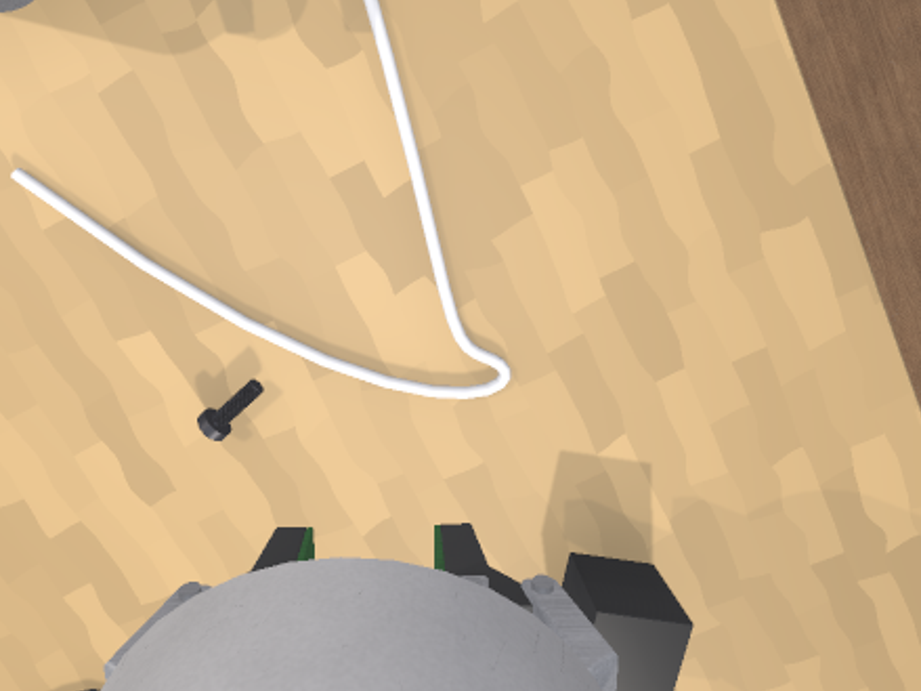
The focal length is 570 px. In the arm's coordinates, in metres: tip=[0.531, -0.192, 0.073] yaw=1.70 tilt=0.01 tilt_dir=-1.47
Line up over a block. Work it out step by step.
Block: pixel (632, 622)
Spot straight below the gripper: (390, 406)
Gap right in the image ≈ 0.100 m
Gap up in the image ≈ -0.081 m
Image right, in the arm's axes = (cos(yaw), sin(yaw)) = (cos(1.70), sin(1.70)) = (-0.129, 0.992)
Image up, in the arm's axes = (-sin(yaw), cos(yaw)) = (-0.992, -0.129)
Move = gap right · image right + gap up · image up = 0.100 · (-0.129, 0.992) + (-0.081) · (-0.992, -0.129) = (0.067, 0.110) m
Target = tip + move = (0.531, -0.192) + (0.067, 0.110) = (0.598, -0.082) m
Distance to move = √(0.067² + 0.110²) = 0.129 m
Already lined up (within 0.02 m)? 0.129 ≥ 0.02, so no
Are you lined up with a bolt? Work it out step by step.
Bolt: pixel (227, 412)
Spot straight below the gripper: (390, 406)
Gap right in the image ≈ -0.070 m
Gap up in the image ≈ 0.003 m
Image right, in the arm's axes = (cos(yaw), sin(yaw)) = (cos(1.70), sin(1.70)) = (-0.129, 0.992)
Image up, in the arm's axes = (-sin(yaw), cos(yaw)) = (-0.992, -0.129)
Move = gap right · image right + gap up · image up = -0.070 · (-0.129, 0.992) + 0.003 · (-0.992, -0.129) = (0.006, -0.070) m
Target = tip + move = (0.531, -0.192) + (0.006, -0.070) = (0.537, -0.262) m
Distance to move = √(0.006² + (-0.070)²) = 0.070 m
Lined up (within 0.02 m)? 0.070 ≥ 0.02, so no
